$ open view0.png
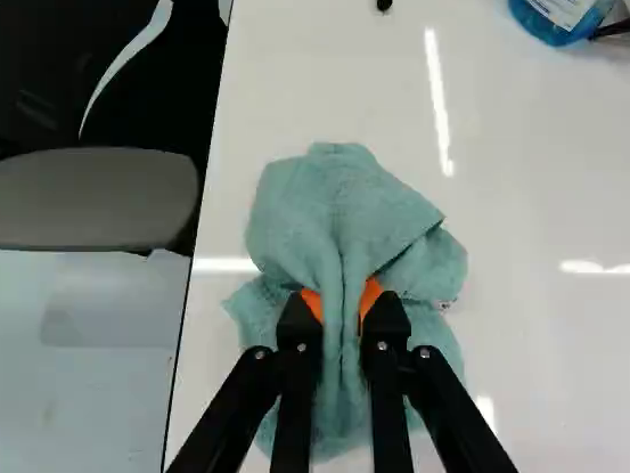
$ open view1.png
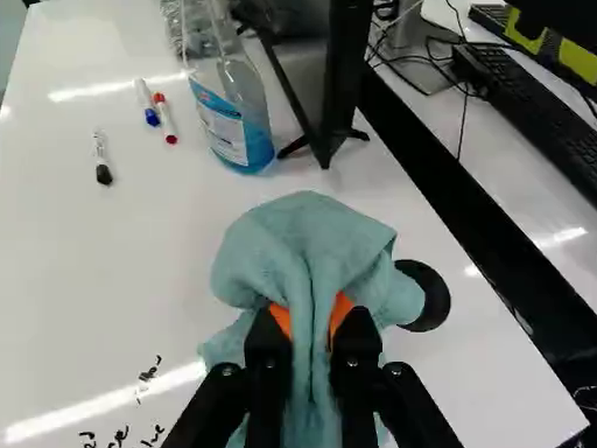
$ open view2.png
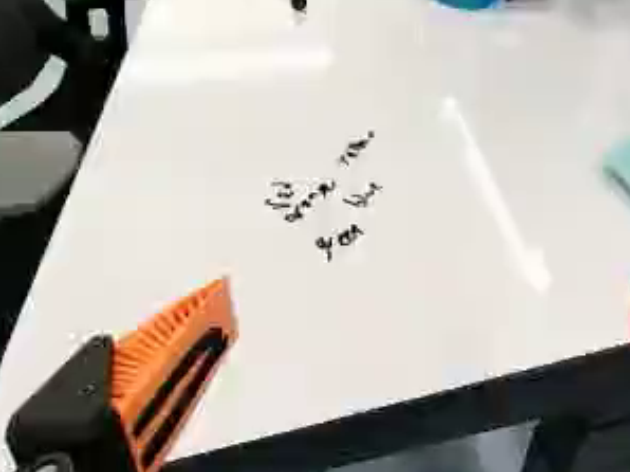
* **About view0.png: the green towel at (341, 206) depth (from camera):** 16.9 centimeters.
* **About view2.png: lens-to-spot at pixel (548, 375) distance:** 24.5 centimeters.
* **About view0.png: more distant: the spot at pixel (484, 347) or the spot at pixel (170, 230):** The spot at pixel (170, 230).
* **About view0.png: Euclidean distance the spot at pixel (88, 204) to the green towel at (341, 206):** 22.4 centimeters.
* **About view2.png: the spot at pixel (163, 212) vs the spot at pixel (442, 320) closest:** The spot at pixel (442, 320).
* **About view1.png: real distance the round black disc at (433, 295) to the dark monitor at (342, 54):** 27.3 centimeters.
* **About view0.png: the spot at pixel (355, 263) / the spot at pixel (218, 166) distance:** 17.6 centimeters.
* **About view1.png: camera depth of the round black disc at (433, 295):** 31.8 centimeters.
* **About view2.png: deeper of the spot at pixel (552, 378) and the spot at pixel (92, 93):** The spot at pixel (92, 93).
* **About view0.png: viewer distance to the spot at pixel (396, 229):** 16.2 centimeters.
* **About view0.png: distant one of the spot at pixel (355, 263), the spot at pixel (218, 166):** The spot at pixel (218, 166).
